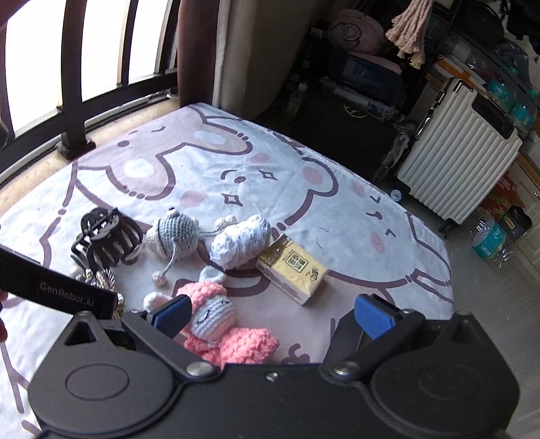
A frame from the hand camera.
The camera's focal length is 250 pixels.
Who is nearer to the camera, the white ribbed suitcase at [456, 159] or the hair clip at [104, 241]?
(A) the hair clip
(B) the white ribbed suitcase
(A)
What's the distance from my viewpoint to the point at [208, 193]?
(A) 19.6 centimeters
(B) 116.5 centimeters
(C) 35.5 centimeters
(D) 64.3 centimeters
(C)
The pink crochet doll at [223, 324] or the point at [282, 350]: which one is farther away from the camera?
(A) the pink crochet doll at [223, 324]
(B) the point at [282, 350]
(B)
What distance is the point at [356, 65] from the camera at?
(A) 305.9 centimeters
(B) 148.7 centimeters
(C) 72.3 centimeters
(C)
Of the point at [77, 250] and the point at [230, 139], which sits deeper in the scene?
(A) the point at [77, 250]
(B) the point at [230, 139]
(B)
Which one is deeper in the image, the point at [297, 157] or the point at [132, 343]?
(A) the point at [132, 343]
(B) the point at [297, 157]
(B)
